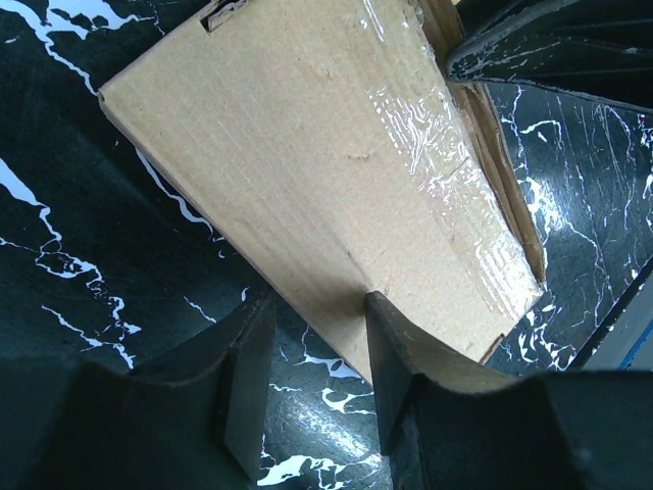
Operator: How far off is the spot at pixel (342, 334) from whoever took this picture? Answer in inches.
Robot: Estimated at 5.8 in.
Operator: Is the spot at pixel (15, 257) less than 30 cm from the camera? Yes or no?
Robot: Yes
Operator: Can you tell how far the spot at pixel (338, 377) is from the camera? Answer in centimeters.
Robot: Somewhere near 21.6 cm.
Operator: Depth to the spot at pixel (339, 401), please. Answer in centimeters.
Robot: Close to 22.1 cm.
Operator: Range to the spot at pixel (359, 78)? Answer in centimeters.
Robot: Roughly 12.5 cm from the viewpoint.
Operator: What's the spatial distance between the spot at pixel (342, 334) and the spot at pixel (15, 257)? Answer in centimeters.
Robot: Approximately 11.6 cm.
